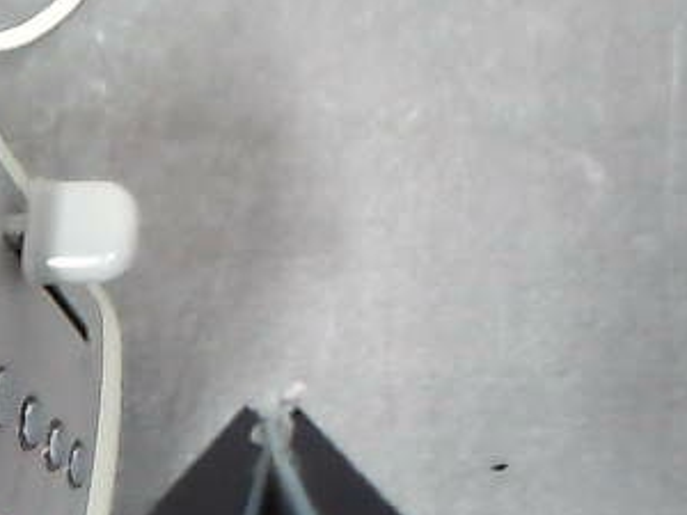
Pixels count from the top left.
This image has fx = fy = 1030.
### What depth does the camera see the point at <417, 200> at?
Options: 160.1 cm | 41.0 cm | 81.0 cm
41.0 cm

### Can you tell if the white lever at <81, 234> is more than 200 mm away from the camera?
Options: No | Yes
Yes

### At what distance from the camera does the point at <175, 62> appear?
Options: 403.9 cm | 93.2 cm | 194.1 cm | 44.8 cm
44.8 cm

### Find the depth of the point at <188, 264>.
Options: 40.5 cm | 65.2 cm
40.5 cm

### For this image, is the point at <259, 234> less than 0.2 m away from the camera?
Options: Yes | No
No

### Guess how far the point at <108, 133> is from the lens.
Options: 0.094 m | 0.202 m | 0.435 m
0.435 m

